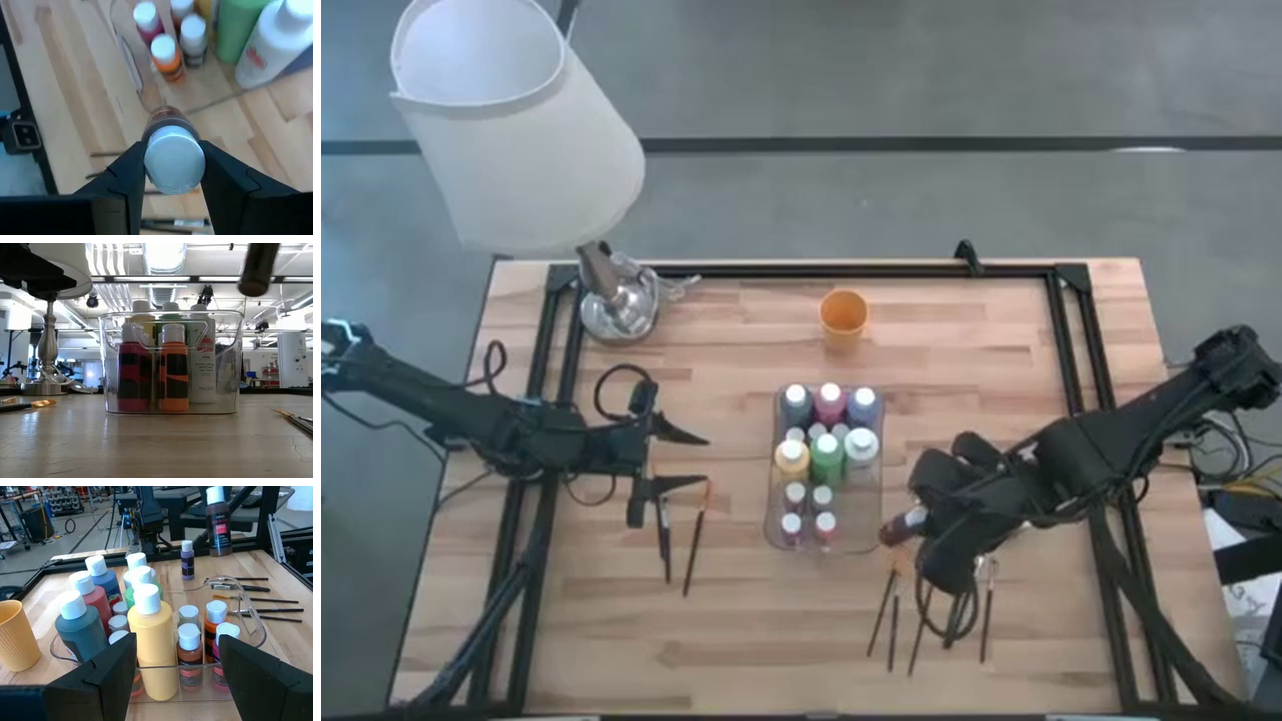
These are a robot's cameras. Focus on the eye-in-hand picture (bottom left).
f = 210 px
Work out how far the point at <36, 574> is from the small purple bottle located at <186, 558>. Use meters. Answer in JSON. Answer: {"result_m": 0.490}
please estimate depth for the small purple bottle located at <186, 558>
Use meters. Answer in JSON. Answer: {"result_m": 0.532}
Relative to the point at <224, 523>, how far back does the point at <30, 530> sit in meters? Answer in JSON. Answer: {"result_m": 3.464}
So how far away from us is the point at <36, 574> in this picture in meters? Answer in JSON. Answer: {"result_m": 0.686}
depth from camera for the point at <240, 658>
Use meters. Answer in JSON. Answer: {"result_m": 0.083}
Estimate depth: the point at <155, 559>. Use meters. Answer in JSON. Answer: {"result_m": 0.690}
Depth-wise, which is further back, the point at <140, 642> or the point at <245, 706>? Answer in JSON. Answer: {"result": "point at <140, 642>"}
